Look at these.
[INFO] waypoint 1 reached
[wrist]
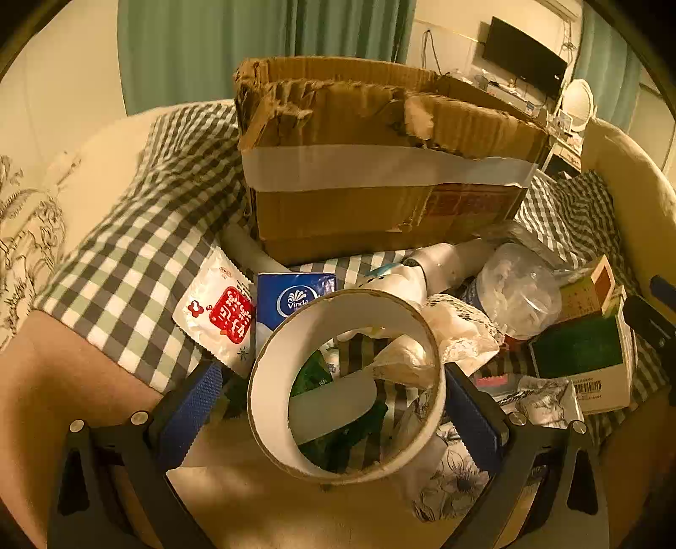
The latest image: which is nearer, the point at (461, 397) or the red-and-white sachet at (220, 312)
point at (461, 397)
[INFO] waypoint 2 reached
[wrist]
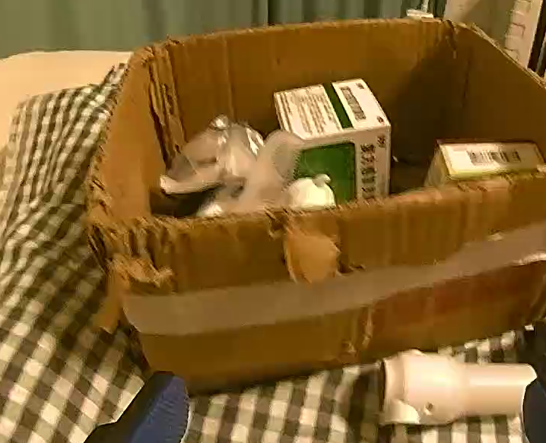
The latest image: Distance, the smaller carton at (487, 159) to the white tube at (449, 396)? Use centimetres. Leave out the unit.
15
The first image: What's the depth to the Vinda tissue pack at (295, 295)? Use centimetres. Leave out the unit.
16
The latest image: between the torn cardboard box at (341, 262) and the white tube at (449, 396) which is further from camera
white tube
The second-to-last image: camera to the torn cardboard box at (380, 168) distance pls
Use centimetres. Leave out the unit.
14
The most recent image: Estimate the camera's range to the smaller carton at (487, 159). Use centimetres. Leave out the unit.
27
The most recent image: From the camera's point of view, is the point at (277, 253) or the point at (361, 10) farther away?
point at (361, 10)
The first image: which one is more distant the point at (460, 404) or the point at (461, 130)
point at (461, 130)
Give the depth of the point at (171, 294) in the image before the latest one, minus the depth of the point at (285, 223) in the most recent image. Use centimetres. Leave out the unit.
-6
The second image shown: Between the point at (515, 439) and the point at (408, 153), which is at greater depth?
point at (408, 153)
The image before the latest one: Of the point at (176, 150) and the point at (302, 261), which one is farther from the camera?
point at (176, 150)
